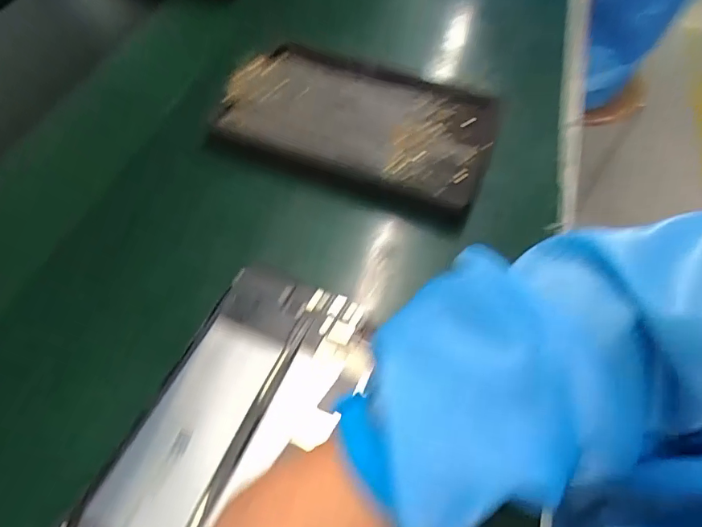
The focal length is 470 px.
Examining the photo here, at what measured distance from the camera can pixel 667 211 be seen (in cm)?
204.8

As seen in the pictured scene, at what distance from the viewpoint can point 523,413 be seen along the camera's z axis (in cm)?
17.4

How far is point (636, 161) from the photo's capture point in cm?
181.3

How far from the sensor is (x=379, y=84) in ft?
1.566

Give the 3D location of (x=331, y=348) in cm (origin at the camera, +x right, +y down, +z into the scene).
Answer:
(-1.2, 5.5, 30.5)

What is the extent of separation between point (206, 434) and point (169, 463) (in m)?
0.025

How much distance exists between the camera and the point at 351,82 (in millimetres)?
470

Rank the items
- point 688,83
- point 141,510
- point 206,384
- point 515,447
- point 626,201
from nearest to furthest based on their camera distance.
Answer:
point 515,447, point 141,510, point 206,384, point 688,83, point 626,201

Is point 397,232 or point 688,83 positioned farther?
point 688,83

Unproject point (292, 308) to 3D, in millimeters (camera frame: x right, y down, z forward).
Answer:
(-40, 30, 320)

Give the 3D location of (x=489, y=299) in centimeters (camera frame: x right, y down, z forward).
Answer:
(5.8, 1.5, 20.0)

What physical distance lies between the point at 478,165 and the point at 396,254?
11.4cm

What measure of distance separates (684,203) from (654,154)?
0.368 metres

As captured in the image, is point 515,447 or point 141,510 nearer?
point 515,447

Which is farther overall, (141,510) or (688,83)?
(688,83)

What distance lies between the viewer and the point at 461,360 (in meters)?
0.178

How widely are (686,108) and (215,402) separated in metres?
1.910

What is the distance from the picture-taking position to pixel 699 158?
185.6 cm

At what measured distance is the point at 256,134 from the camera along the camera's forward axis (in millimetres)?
426

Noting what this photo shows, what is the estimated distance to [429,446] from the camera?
0.565 ft

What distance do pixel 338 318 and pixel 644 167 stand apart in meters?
1.939

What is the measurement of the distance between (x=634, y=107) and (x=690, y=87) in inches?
30.46

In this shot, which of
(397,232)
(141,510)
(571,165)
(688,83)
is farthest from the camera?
(688,83)
